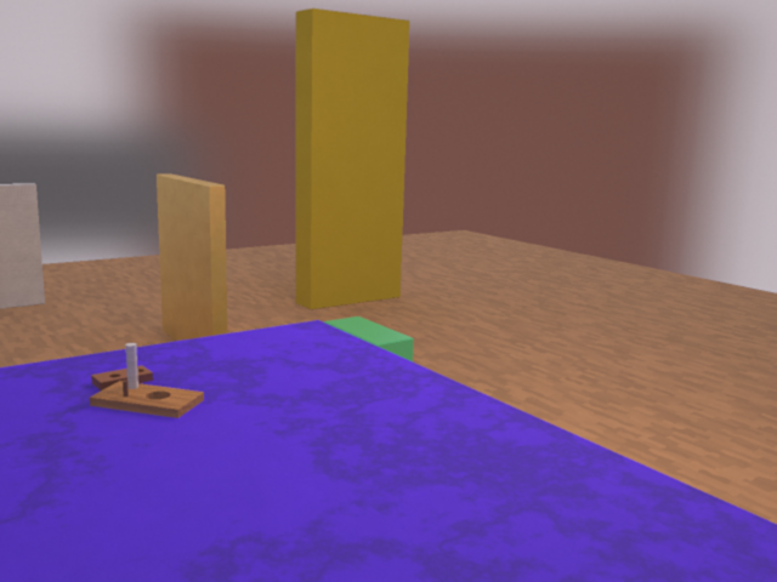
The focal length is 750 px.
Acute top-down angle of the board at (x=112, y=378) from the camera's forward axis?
50 deg
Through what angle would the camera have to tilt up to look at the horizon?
13 deg
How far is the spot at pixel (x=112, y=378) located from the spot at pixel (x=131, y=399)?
76 millimetres
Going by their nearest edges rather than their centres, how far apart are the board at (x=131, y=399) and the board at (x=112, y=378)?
5 millimetres
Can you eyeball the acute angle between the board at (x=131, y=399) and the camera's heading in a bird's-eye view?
75 deg
